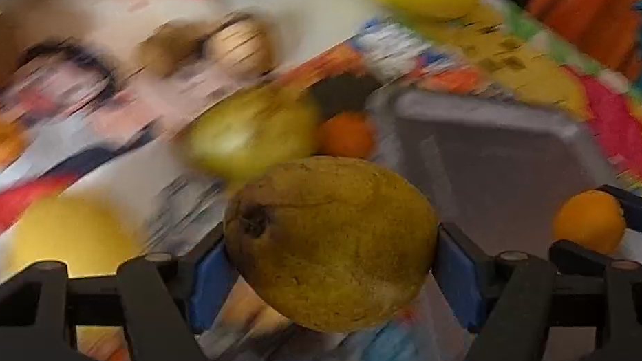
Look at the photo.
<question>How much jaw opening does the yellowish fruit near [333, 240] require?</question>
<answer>Around 5.5 centimetres, I'd say.</answer>
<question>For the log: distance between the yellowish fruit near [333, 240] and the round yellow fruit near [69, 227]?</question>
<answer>The distance is about 10.5 centimetres.</answer>
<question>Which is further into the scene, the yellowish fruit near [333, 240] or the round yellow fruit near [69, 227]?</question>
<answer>That would be the round yellow fruit.</answer>
